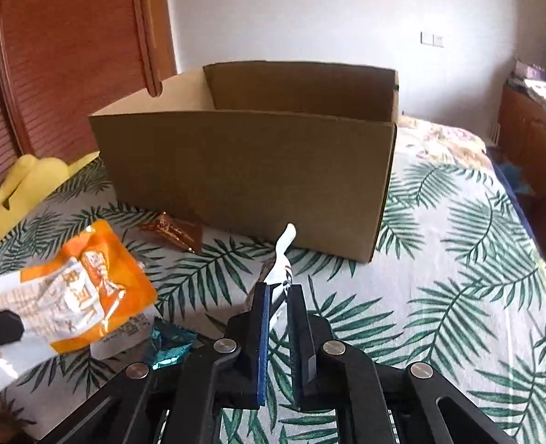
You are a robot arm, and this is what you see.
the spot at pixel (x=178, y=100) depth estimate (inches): 14
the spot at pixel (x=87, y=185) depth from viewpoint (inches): 15
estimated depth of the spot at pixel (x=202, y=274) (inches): 9
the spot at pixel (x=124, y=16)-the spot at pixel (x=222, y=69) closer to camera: spot at pixel (x=222, y=69)
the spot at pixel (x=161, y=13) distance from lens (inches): 63
